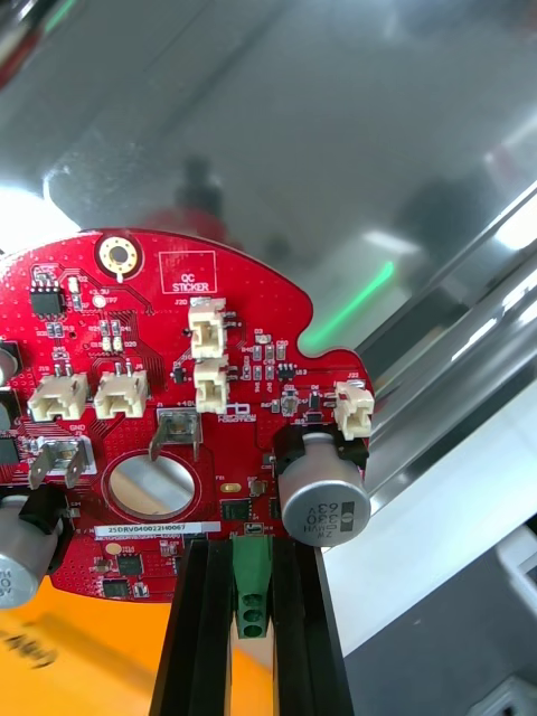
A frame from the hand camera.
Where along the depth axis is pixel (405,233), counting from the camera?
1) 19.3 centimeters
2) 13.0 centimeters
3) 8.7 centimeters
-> 1) 19.3 centimeters
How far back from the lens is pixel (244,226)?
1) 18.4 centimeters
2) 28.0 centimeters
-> 1) 18.4 centimeters
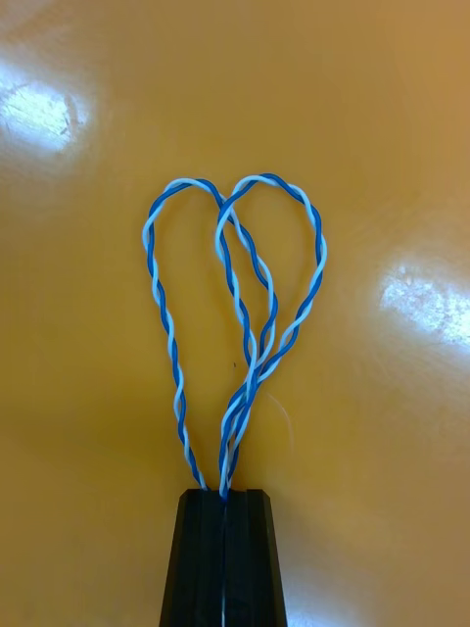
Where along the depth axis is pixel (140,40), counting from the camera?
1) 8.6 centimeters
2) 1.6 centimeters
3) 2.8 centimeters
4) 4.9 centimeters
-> 1) 8.6 centimeters
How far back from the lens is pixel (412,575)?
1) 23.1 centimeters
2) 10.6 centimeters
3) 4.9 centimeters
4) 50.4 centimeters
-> 2) 10.6 centimeters
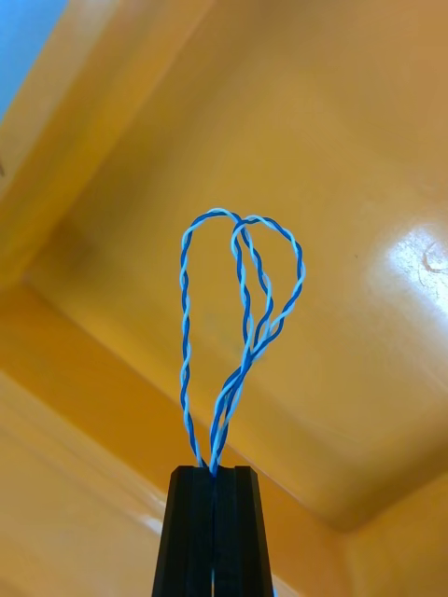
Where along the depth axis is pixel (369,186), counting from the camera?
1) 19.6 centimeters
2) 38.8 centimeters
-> 1) 19.6 centimeters
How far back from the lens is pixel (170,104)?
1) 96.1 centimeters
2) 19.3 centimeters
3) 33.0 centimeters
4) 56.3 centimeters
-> 2) 19.3 centimeters
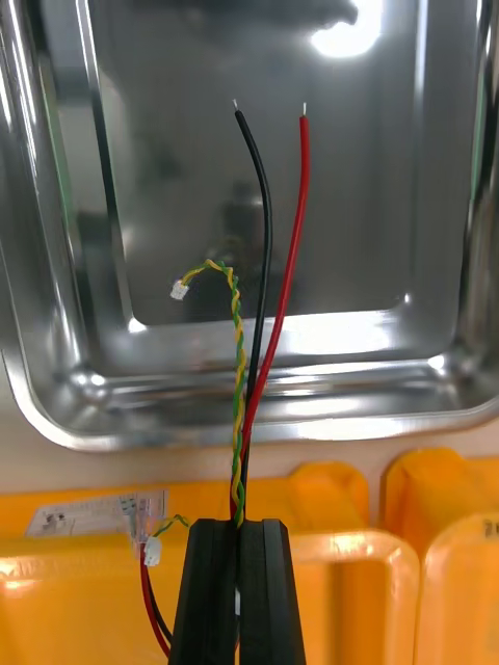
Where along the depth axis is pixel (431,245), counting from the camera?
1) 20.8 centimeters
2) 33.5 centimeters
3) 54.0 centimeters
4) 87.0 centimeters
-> 1) 20.8 centimeters
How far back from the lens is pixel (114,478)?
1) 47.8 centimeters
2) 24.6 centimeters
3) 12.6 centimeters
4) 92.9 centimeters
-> 2) 24.6 centimeters
